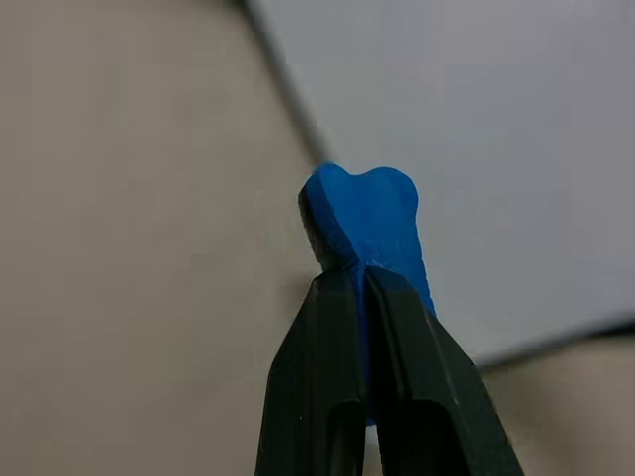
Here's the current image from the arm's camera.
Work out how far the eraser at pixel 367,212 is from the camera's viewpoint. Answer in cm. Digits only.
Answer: 11.0
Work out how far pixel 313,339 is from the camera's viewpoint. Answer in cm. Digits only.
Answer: 6.8
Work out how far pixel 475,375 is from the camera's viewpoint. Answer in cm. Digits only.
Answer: 6.5
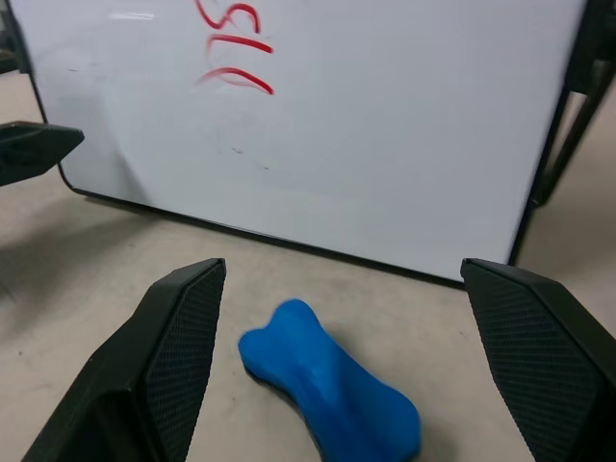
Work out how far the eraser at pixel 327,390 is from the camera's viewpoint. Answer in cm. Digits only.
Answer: 13.4
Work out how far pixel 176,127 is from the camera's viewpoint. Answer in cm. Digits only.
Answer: 21.5
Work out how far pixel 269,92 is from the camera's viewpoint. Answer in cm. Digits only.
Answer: 18.3
